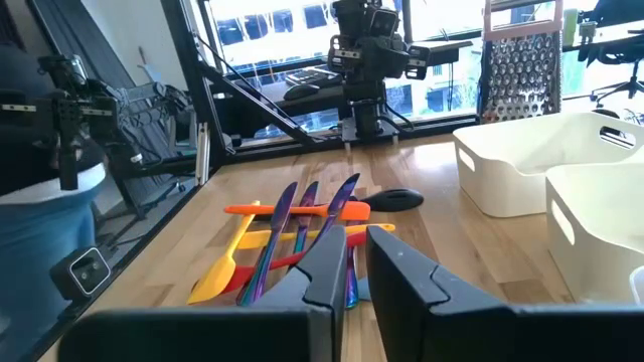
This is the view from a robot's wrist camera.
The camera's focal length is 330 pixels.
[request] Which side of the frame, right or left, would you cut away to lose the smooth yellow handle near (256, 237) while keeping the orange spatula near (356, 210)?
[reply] left
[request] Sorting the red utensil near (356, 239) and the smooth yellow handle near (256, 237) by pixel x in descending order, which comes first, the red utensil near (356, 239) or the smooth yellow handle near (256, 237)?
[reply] the red utensil
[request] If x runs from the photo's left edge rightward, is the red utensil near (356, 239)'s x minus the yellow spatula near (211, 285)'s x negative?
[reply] no
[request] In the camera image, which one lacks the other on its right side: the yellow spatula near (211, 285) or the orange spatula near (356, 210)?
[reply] the orange spatula
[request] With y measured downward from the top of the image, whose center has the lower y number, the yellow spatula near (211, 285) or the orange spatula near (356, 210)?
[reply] the orange spatula
